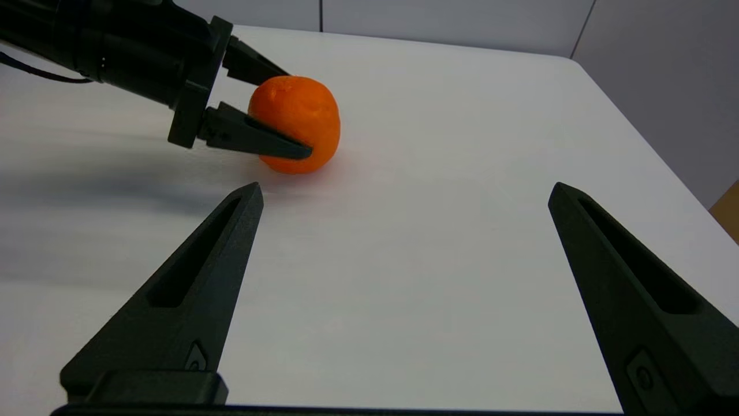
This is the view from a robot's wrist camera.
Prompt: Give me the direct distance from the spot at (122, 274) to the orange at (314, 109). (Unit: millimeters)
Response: 194 mm.

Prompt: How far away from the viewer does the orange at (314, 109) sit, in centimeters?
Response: 29.6 cm.

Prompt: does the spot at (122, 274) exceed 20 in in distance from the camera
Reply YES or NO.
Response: NO.

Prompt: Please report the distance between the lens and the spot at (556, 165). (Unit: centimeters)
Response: 38.9 cm.

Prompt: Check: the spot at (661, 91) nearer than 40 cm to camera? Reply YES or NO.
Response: NO.

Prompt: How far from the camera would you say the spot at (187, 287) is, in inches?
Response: 3.7 in.

